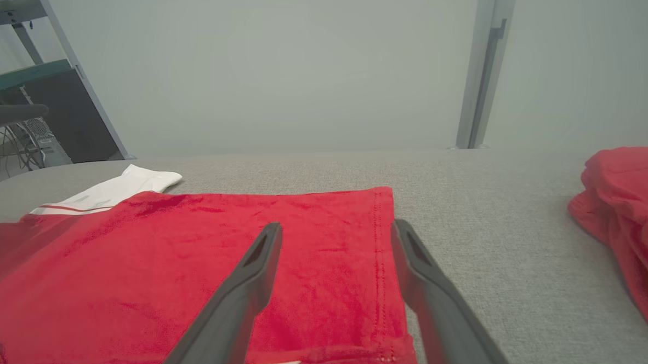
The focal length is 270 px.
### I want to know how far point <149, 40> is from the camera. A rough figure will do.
26 inches

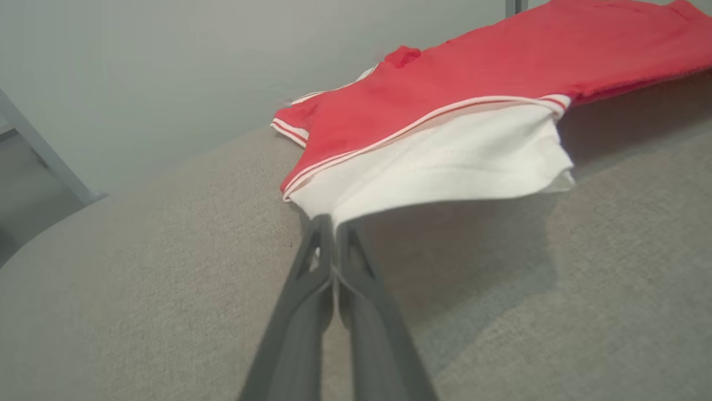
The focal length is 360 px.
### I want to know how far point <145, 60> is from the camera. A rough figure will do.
22 inches

